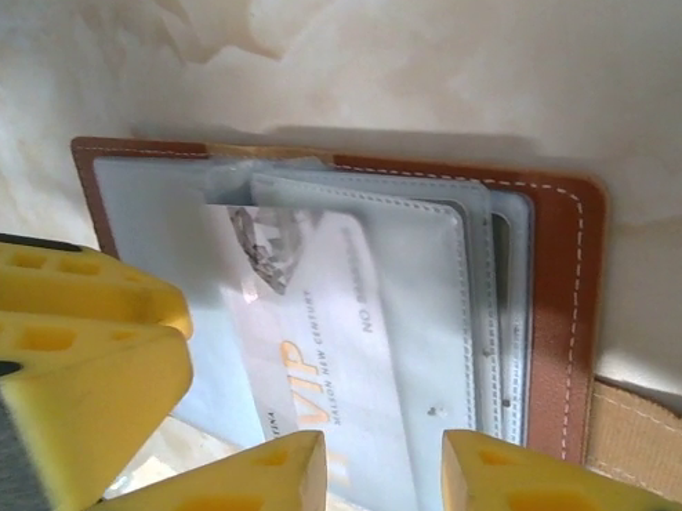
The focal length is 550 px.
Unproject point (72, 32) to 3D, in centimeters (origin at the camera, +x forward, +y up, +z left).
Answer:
(17.2, 6.9, 8.2)

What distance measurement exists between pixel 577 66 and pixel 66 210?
0.664ft

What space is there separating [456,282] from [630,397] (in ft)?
0.129

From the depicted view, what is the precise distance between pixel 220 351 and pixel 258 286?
3.8 cm

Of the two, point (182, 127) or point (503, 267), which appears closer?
point (503, 267)

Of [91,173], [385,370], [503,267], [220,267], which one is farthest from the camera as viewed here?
[91,173]

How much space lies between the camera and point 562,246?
0.306ft

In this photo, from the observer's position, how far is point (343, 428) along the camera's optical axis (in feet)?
0.464

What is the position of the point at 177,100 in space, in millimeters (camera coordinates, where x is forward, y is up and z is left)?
(152, 43, 45)

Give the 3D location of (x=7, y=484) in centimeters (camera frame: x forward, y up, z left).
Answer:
(10.2, -4.1, 6.0)

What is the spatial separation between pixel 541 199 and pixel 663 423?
0.048 metres

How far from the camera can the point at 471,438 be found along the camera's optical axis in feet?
0.273

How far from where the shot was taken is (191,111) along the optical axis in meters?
0.150

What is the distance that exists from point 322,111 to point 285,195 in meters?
0.021

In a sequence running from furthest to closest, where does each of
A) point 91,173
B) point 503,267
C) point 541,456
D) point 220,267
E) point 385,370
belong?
1. point 91,173
2. point 220,267
3. point 385,370
4. point 503,267
5. point 541,456

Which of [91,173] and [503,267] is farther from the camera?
[91,173]

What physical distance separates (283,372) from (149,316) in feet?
0.123

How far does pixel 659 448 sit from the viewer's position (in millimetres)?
99

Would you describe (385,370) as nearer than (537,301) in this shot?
No

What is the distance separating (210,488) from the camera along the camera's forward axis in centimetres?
7.2

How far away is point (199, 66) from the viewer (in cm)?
14.1

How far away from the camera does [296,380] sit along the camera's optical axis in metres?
0.145

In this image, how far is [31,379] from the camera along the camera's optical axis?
0.324 ft
